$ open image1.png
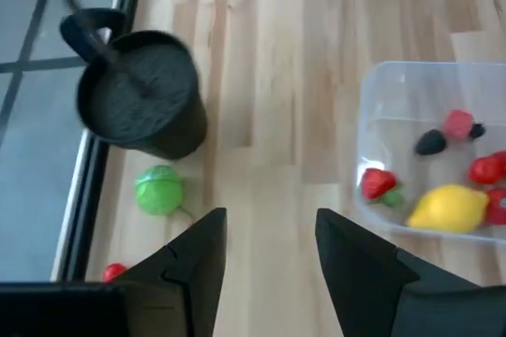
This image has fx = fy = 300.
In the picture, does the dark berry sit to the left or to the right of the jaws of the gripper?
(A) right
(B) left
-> (A) right
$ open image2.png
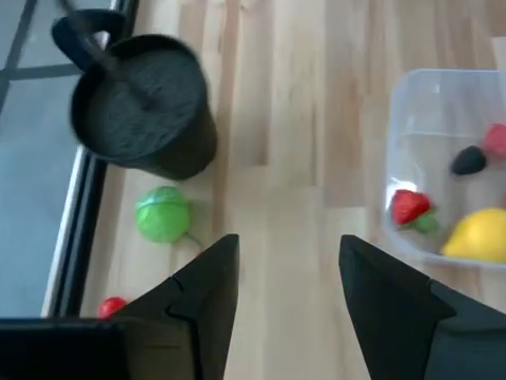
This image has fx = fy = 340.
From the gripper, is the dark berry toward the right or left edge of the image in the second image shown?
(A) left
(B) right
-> (B) right
